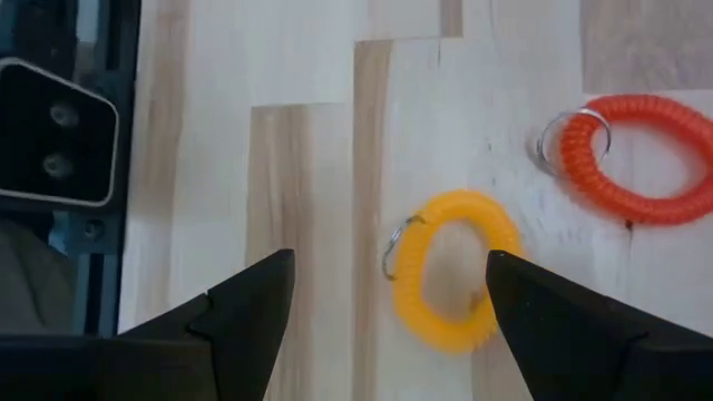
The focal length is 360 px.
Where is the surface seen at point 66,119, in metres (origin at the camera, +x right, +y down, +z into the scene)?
(-0.101, -0.029, 0.125)

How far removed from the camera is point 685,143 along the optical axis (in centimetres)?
12.7

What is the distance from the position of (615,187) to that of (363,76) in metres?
0.100

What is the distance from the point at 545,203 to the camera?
13.2 cm

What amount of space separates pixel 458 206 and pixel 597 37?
8.4 centimetres

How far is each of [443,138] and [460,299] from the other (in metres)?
0.060

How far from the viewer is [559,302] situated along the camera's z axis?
73 millimetres

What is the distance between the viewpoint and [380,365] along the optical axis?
0.438 ft

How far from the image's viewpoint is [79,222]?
0.150 m

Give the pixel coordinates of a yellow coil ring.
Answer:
(450, 285)

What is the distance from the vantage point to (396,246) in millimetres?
137

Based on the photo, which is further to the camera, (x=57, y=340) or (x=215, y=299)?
(x=215, y=299)

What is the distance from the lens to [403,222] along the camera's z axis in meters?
0.138

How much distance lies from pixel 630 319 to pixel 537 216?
7.2 centimetres

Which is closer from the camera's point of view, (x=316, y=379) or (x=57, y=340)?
(x=57, y=340)

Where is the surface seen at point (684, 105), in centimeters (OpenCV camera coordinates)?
(11.8, -3.5, 12.9)

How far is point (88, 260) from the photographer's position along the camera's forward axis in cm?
15.2

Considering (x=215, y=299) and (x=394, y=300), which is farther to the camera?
(x=394, y=300)
